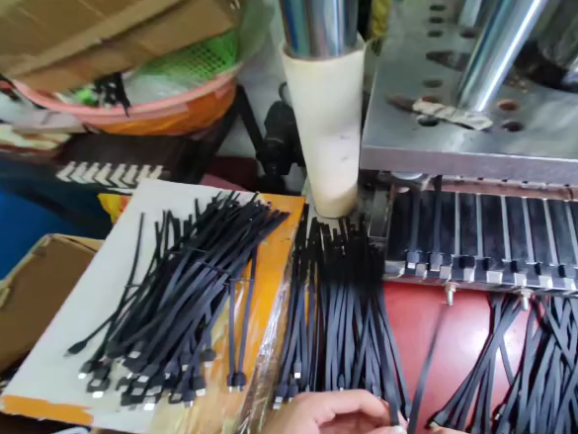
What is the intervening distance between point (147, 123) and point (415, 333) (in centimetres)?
59.6

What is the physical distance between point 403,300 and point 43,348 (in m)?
0.415

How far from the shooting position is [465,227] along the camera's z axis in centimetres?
28.6

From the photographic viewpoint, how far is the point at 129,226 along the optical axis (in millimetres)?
474

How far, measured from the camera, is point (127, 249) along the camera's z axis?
44.8cm

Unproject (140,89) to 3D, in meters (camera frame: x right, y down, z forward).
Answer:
(-0.216, -0.247, 0.601)

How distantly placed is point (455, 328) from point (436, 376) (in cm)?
7.5

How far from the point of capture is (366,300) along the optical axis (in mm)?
339

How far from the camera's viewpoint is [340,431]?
0.648 ft

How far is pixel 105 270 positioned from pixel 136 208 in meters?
0.122

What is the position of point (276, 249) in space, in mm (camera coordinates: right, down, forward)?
(-11, 57, 408)

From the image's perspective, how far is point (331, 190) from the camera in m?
0.383

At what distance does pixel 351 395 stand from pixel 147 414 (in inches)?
9.31

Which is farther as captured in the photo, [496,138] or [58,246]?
[58,246]

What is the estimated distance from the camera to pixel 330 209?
1.350 feet

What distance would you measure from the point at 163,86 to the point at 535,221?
61.3cm

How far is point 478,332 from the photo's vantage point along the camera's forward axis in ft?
0.968

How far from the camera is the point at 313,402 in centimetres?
18.2

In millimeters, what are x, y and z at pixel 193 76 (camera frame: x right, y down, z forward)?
(-140, -286, 614)
